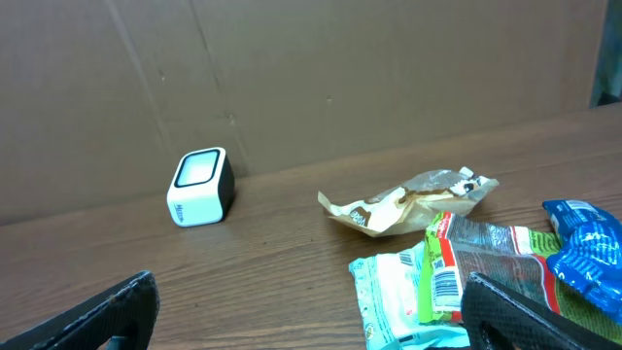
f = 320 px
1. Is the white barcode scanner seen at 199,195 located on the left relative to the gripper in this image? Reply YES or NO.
YES
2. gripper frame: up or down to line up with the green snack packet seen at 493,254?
down
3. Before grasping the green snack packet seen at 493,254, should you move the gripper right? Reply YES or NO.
YES
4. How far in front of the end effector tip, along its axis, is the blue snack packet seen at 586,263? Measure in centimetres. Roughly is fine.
9 cm
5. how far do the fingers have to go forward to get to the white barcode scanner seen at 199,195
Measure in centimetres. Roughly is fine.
37 cm
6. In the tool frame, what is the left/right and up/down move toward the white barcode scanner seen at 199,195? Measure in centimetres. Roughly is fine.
17 cm left, then 17 cm down
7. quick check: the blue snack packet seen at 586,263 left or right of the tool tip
right
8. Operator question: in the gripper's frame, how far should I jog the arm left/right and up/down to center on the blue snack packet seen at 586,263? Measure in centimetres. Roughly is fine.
19 cm right, then 7 cm down
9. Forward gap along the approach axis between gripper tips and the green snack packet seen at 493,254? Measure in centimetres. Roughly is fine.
15 cm
